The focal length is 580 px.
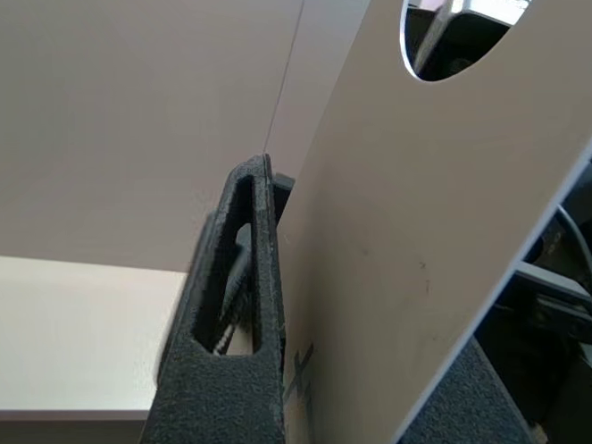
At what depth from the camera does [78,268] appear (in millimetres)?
1148

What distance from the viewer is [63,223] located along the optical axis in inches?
44.53

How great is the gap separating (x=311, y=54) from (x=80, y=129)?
48.7 cm

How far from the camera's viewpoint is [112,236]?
1.180m

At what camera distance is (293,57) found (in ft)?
3.888

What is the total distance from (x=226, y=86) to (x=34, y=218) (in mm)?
462

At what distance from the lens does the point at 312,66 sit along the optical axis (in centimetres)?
120.9

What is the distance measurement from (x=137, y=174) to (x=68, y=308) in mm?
298

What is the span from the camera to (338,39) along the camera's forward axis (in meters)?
1.190

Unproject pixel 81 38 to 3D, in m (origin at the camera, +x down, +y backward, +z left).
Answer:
(-0.333, -1.019, 0.390)

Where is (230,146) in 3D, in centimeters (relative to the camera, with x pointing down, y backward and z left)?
(-15.8, -120.7, 13.9)

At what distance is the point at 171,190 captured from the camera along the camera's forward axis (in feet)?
3.915

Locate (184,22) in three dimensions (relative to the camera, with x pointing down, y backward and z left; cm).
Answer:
(-37.8, -107.8, 21.3)

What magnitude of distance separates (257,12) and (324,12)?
142 millimetres

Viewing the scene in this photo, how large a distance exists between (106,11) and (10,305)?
55.0 centimetres

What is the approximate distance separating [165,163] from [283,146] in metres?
0.252

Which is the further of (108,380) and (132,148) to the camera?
(132,148)

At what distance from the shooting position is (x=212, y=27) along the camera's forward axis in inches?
43.30

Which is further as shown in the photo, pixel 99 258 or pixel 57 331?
pixel 99 258

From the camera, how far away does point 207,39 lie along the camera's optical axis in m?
1.106

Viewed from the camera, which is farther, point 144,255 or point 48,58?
point 144,255
